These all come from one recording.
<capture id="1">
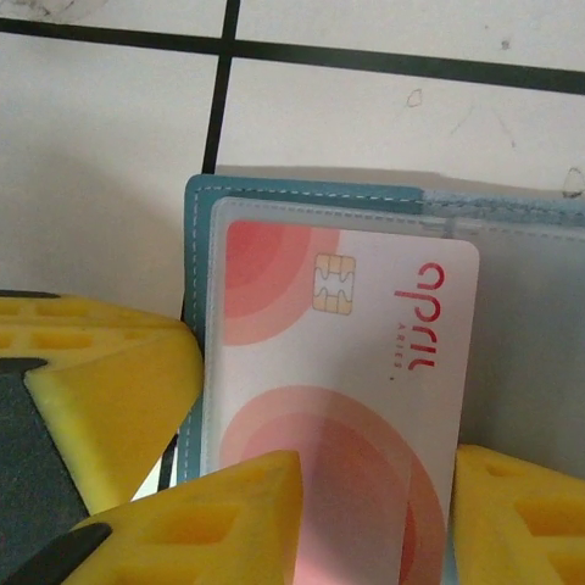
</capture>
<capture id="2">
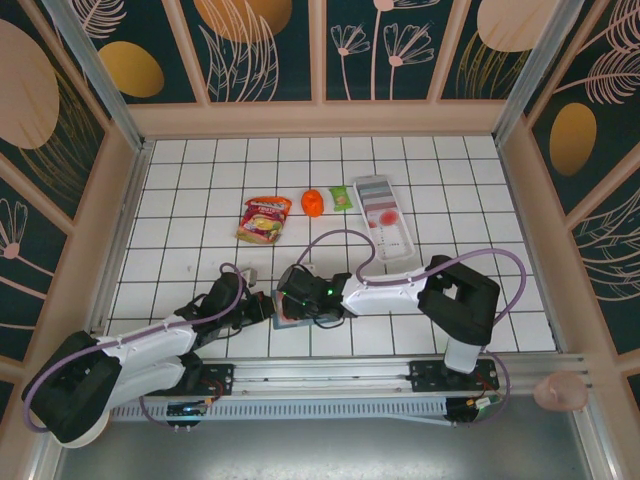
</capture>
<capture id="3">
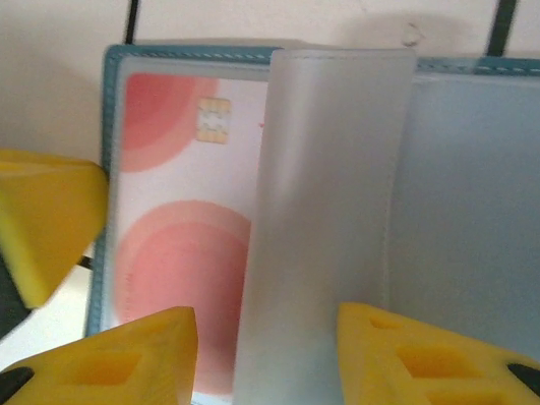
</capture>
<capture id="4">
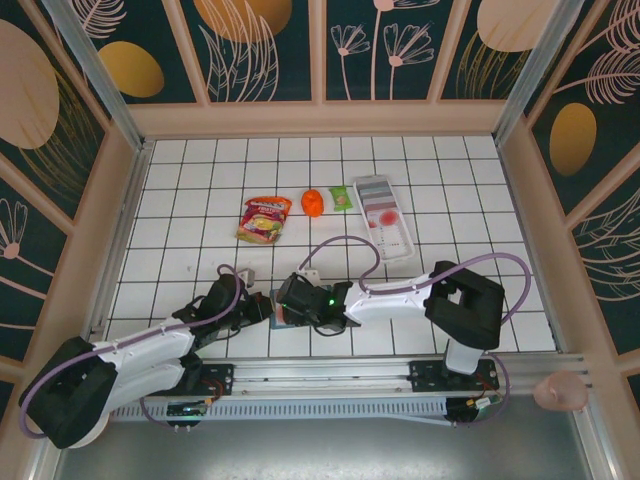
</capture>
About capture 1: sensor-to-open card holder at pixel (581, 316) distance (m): 0.084
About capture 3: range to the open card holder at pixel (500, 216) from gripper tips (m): 0.057
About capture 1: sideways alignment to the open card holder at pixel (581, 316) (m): right 0.036
